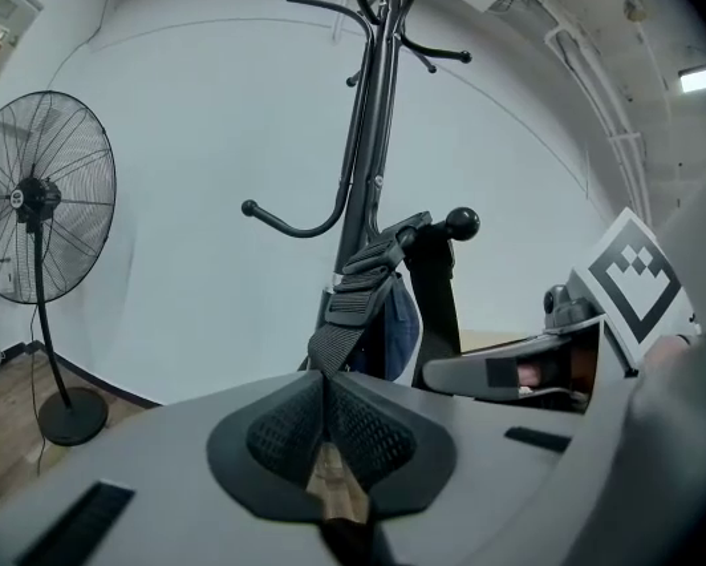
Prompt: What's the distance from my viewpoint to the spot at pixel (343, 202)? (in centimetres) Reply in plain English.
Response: In camera coordinates, the spot at pixel (343, 202) has a depth of 22.4 centimetres.

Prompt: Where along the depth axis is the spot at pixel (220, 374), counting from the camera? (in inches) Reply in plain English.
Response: From where the picture was taken, the spot at pixel (220, 374) is about 30.0 inches away.

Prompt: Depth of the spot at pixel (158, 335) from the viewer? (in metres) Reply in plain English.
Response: The spot at pixel (158, 335) sits 0.654 metres from the camera.

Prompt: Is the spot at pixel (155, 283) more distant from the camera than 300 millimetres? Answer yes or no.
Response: yes

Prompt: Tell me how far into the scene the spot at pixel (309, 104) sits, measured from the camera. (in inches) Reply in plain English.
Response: In this image, the depth of the spot at pixel (309, 104) is roughly 25.8 inches.

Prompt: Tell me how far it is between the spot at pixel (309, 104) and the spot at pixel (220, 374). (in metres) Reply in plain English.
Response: The actual distance between the spot at pixel (309, 104) and the spot at pixel (220, 374) is close to 1.264 metres.

